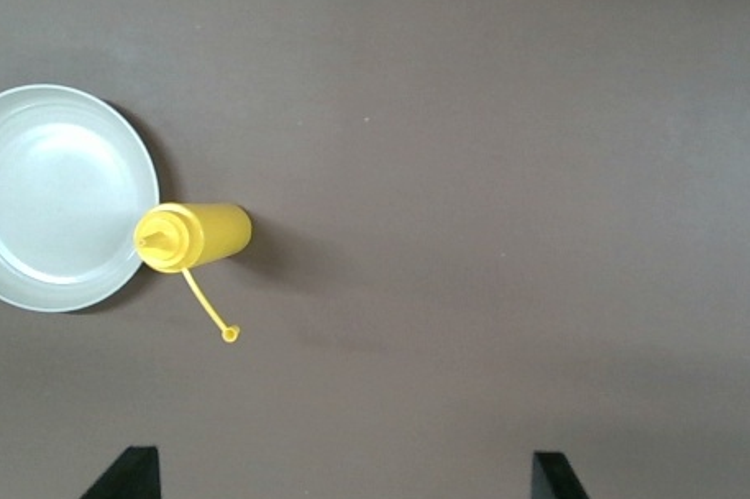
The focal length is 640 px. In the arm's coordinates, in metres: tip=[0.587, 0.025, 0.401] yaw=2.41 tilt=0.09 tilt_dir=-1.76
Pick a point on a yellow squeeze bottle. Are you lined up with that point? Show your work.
Yellow squeeze bottle: pixel (179, 238)
Spot straight below the gripper: (398, 283)
Gap right in the picture ≈ -0.140 m
Gap up in the picture ≈ 0.048 m
Picture right, in the arm's axes = (cos(yaw), sin(yaw)) = (cos(2.41), sin(2.41)) = (-0.744, 0.668)
Picture up, in the arm's axes = (-sin(yaw), cos(yaw)) = (-0.668, -0.744)
Move = gap right * picture right + gap up * picture up = -0.140 * (-0.744, 0.668) + 0.048 * (-0.668, -0.744) = (0.072, -0.129) m
Target = tip + move = (0.587, 0.025) + (0.072, -0.129) = (0.659, -0.104) m
Distance to move = sqrt(0.072^2 + (-0.129)^2) = 0.148 m
Lined up (within 0.02 m)? 0.148 >= 0.02, so no
